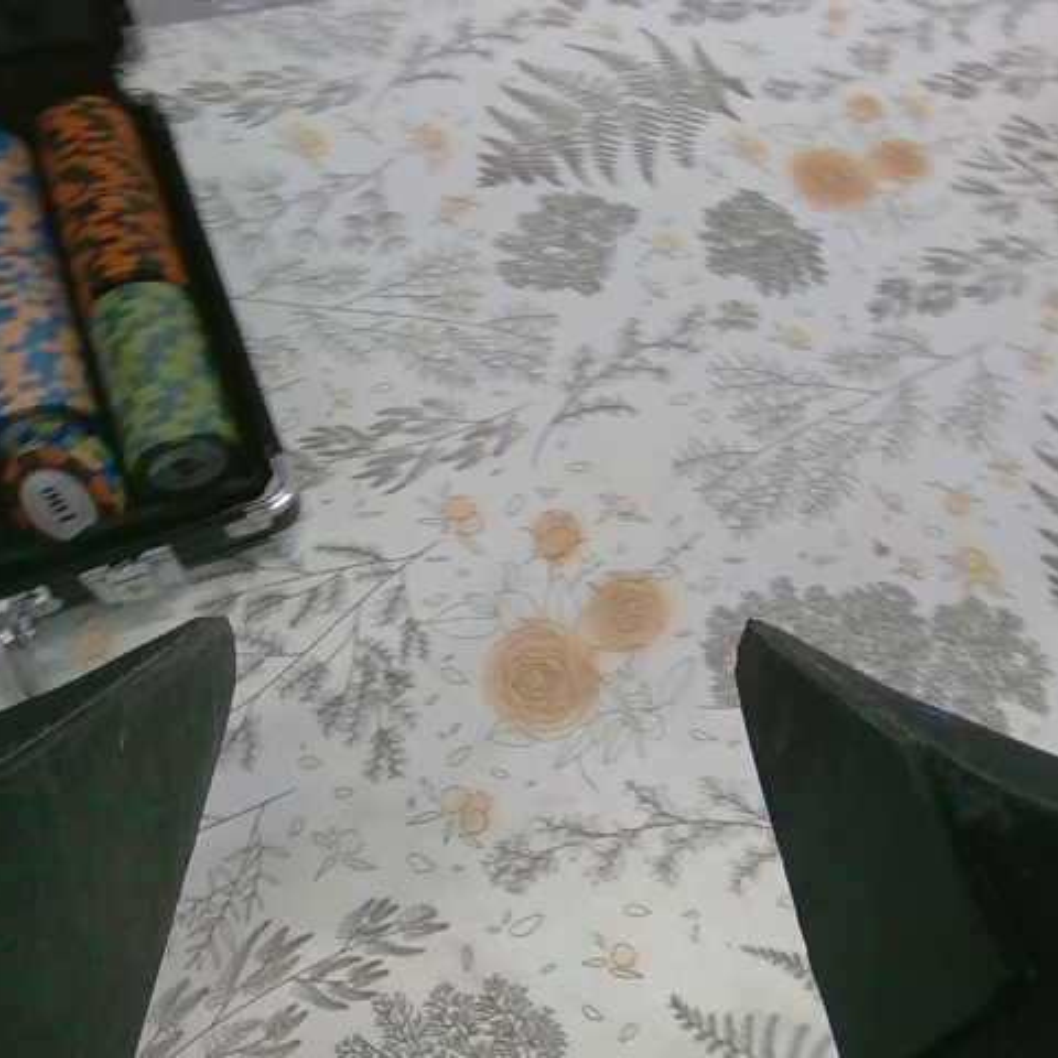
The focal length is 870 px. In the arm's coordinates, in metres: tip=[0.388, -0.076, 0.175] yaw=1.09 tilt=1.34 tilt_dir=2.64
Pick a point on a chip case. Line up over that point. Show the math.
Chip case: pixel (76, 331)
Going straight down, the gripper lands at: (453, 798)
Error right in the picture ≈ -0.141 m
Error up in the picture ≈ 0.152 m
Picture right, in the arm's axes = (cos(yaw), sin(yaw)) = (cos(1.09), sin(1.09)) = (0.462, 0.887)
Picture up, in the arm's axes = (-sin(yaw), cos(yaw)) = (-0.887, 0.462)
Move = error right × picture right + error up × picture up = -0.141 × (0.462, 0.887) + 0.152 × (-0.887, 0.462) = (-0.200, -0.055) m
New position = tip + move = (0.388, -0.076) + (-0.200, -0.055) = (0.188, -0.131) m
Distance to move = √((-0.200)² + (-0.055)²) = 0.207 m
Lined up to begin with (within 0.02 m)? 0.207 ≥ 0.02, so no
